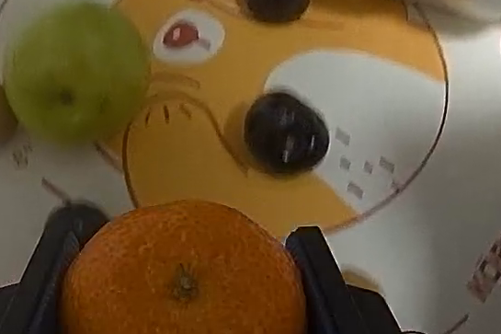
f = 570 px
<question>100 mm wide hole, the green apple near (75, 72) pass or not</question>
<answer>yes</answer>
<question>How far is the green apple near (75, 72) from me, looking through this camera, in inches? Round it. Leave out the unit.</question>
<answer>7</answer>
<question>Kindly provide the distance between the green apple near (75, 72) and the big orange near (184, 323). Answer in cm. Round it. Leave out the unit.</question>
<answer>10</answer>
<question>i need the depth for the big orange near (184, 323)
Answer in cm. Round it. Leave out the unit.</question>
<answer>8</answer>
